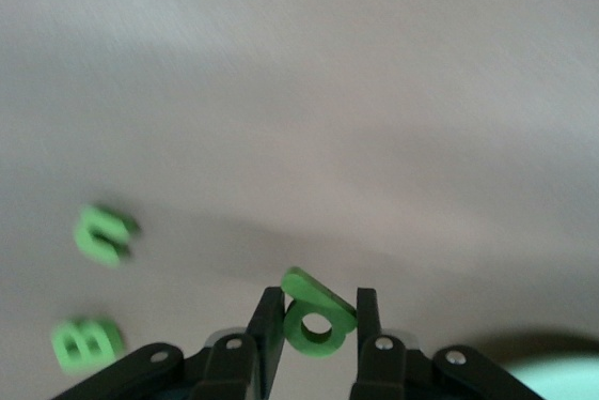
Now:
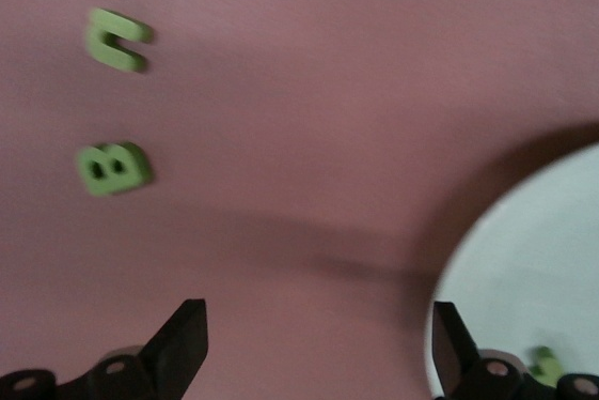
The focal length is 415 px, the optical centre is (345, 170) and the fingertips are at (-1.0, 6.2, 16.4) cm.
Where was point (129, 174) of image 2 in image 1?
[103, 354]
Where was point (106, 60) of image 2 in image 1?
[92, 252]
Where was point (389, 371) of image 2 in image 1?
out of view
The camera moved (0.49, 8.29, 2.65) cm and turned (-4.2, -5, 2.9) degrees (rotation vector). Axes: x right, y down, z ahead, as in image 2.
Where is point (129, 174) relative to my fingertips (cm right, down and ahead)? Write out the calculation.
Same point in image 1: (103, 354)
Lens distortion: small
Corrected for the turn = (103, 354) rotated by (4.2, 5, -2.9) degrees = (163, 322)
Shift in y = 322 − 174 = 148 px
Pixels from centre = 322 − 170 = 152 px
Depth = (focal length × move down − pixels from centre × move ahead) ÷ shift = (415 × 8.29 − 152 × 2.65) ÷ 148 = (3440.35 − 402.8) ÷ 148 = 3037.55 ÷ 148 = 20.5 cm
Right of the camera = (x − centre x) × depth ÷ focal length = (129 − 345) × 20.5 ÷ 415 = -10.7 cm
Down from the camera = (y − centre y) × depth ÷ focal length = (174 − 170) × 20.5 ÷ 415 = 0.2 cm
Offset = (right, down, depth) − fingertips = (-10.7, 0.2, 20.5) − (-1.0, 6.2, 16.4) = (-9.7, -6.0, 4.1) cm
Would the fingertips close on that exact spot? no
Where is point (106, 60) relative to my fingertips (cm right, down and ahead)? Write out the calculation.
Same point in image 1: (92, 252)
Lens distortion: small
Corrected for the turn = (92, 252) rotated by (4.2, 5, -2.9) degrees = (145, 229)
Shift in y = 229 − 60 = 169 px
Pixels from centre = 229 − 170 = 59 px
Depth = (focal length × move down − pixels from centre × move ahead) ÷ shift = (415 × 8.29 − 59 × 2.65) ÷ 169 = (3440.35 − 156.35) ÷ 169 = 3284 ÷ 169 = 19.4 cm
Right of the camera = (x − centre x) × depth ÷ focal length = (106 − 345) × 19.4 ÷ 415 = -11.2 cm
Down from the camera = (y − centre y) × depth ÷ focal length = (60 − 170) × 19.4 ÷ 415 = -5.1 cm
Offset = (right, down, depth) − fingertips = (-11.2, -5.1, 19.4) − (-1.0, 6.2, 16.4) = (-10.2, -11.3, 3.0) cm
Would the fingertips close on that exact spot? no
